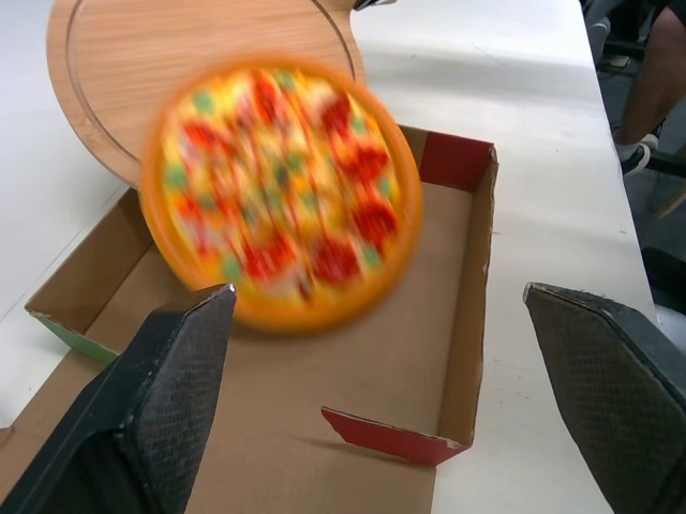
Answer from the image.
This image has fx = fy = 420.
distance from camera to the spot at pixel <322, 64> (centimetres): 26
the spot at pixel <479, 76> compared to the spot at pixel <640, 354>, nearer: spot at pixel <640, 354>
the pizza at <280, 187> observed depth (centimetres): 24
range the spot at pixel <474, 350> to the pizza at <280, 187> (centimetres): 14
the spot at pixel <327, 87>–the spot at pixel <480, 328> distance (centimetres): 17
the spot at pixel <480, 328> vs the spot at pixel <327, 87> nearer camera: spot at pixel <480, 328>
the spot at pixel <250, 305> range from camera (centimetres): 22
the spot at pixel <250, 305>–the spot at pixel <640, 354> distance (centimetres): 19
